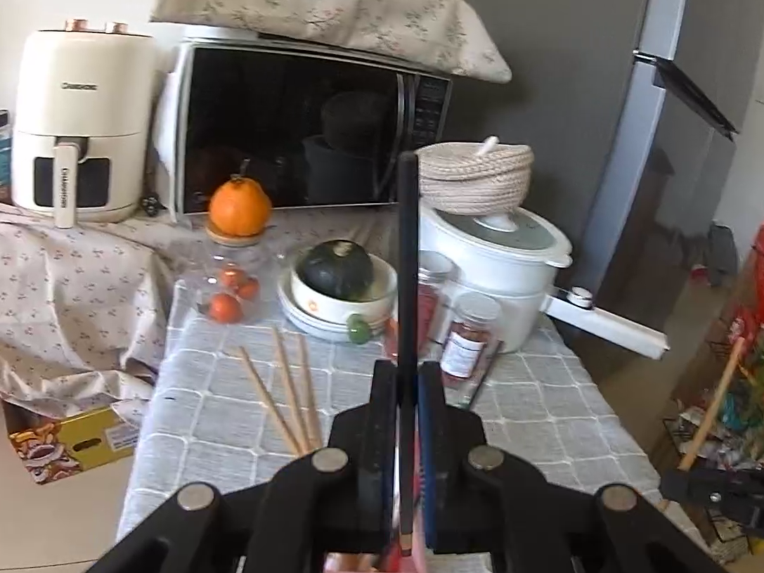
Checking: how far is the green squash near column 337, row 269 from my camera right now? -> Around 57 centimeters
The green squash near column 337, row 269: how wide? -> Around 10 centimeters
